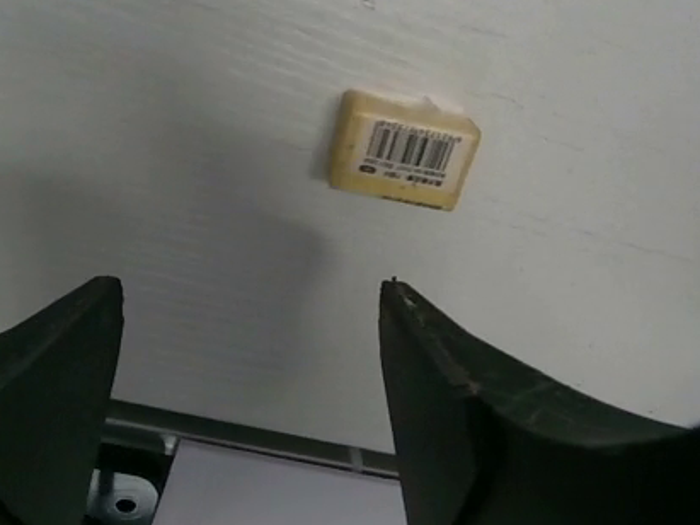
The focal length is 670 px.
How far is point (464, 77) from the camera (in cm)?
16.3
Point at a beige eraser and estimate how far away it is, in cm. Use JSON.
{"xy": [399, 152], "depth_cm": 15.7}
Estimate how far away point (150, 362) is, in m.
0.198
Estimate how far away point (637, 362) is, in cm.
20.8
